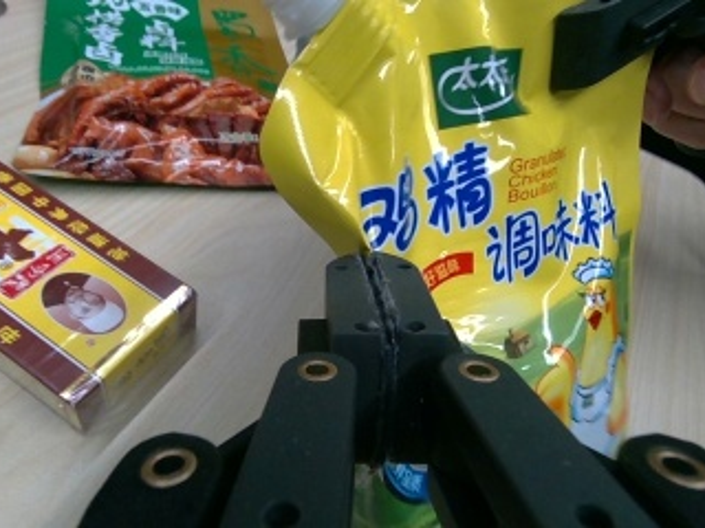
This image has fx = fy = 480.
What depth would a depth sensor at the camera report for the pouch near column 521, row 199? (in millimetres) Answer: 131 millimeters
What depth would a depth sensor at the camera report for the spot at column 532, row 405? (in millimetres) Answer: 65 millimeters
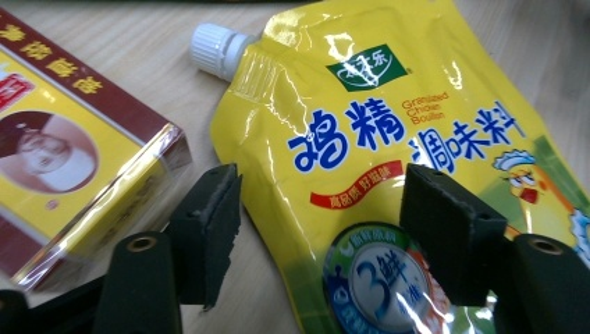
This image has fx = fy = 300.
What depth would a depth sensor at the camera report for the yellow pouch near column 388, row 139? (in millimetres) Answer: 114 millimeters
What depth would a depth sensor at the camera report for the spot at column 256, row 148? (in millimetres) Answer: 108 millimeters
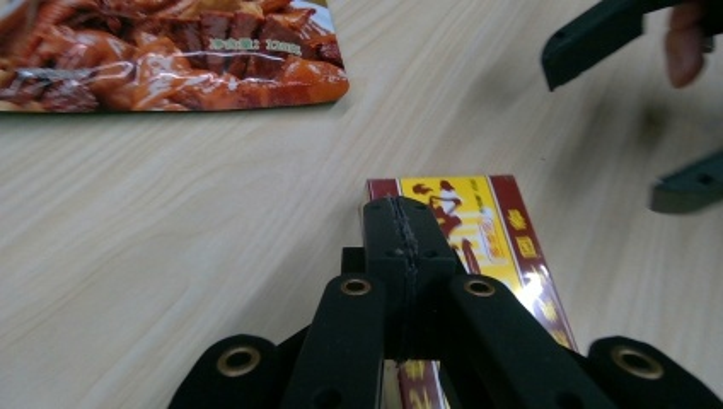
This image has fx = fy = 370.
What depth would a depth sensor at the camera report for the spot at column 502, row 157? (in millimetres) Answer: 176 millimeters
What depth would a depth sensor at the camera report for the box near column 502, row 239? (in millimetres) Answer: 129 millimeters
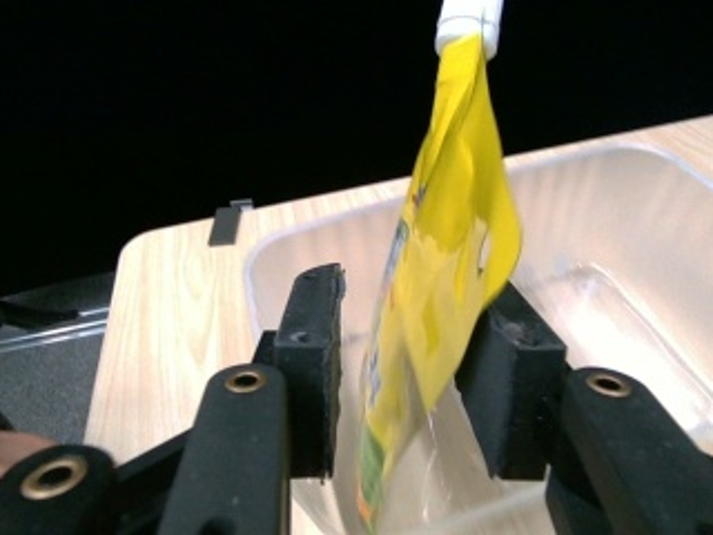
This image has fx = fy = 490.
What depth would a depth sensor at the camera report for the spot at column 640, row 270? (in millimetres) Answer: 306 millimeters
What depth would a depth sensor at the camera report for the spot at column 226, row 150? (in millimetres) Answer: 891 millimeters
